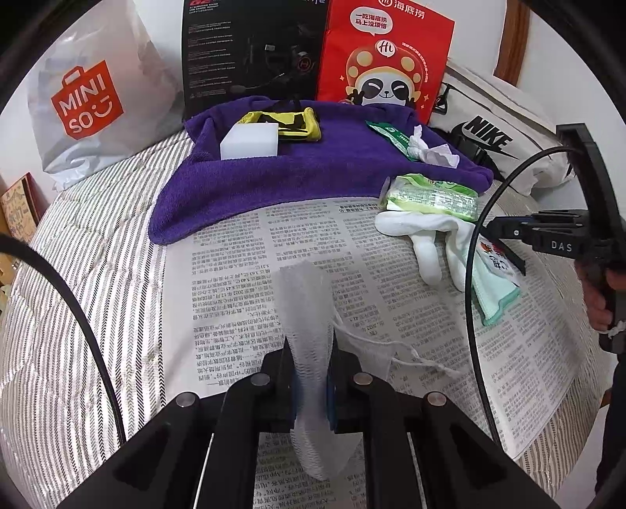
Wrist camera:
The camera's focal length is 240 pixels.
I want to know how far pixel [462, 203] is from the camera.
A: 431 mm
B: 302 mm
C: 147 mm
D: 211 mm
C: 147 mm
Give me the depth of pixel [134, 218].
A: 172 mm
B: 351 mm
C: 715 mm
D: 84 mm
A: 172 mm
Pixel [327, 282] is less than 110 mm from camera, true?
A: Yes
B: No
B: No
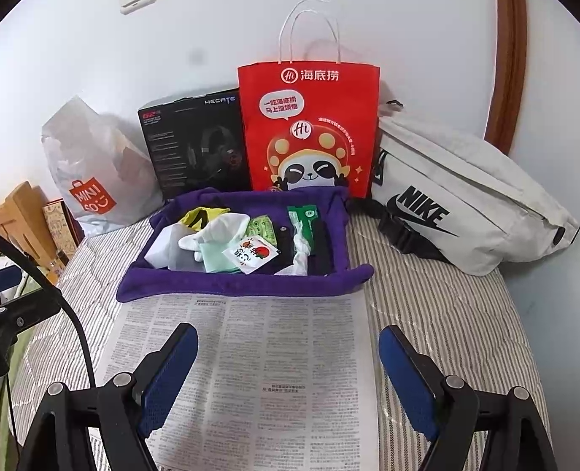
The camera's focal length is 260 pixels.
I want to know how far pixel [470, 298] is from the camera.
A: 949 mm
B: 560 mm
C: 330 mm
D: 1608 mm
C: 330 mm
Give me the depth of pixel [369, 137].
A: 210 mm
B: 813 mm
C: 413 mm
C: 413 mm
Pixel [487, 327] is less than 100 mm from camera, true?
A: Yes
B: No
B: No
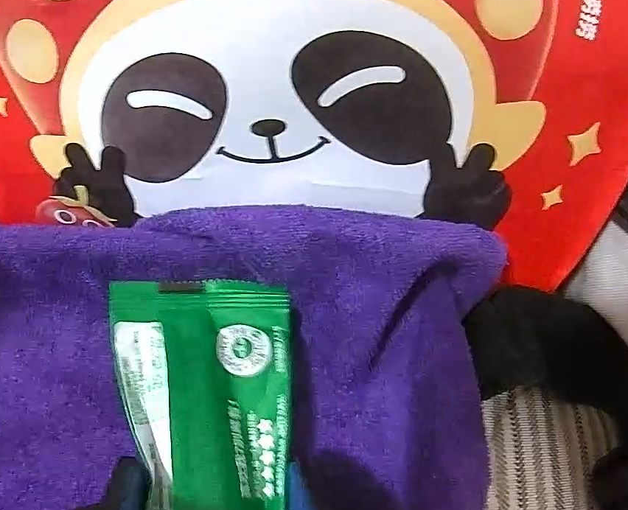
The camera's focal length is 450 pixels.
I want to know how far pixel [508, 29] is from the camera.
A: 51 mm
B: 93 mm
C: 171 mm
B: 93 mm
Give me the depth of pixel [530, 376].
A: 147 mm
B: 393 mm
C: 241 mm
A: 147 mm
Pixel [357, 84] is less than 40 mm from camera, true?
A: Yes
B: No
B: No
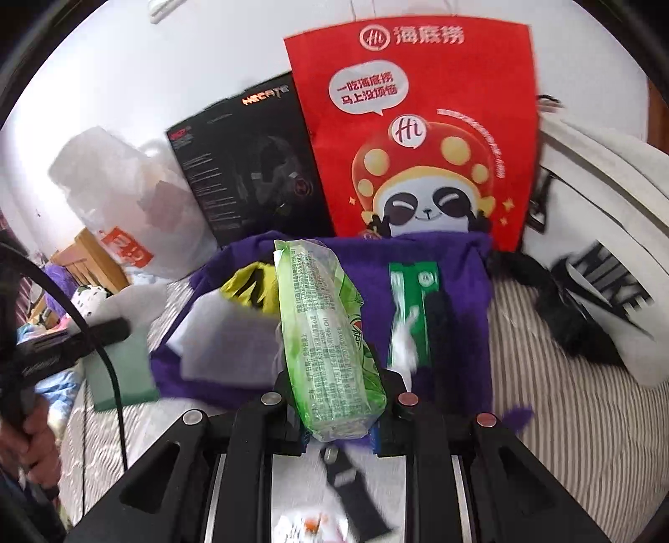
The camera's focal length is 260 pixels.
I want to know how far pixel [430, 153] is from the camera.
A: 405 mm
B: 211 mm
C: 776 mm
B: 211 mm
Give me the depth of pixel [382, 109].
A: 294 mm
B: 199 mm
B: 199 mm
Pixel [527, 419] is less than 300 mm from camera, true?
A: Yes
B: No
A: Yes
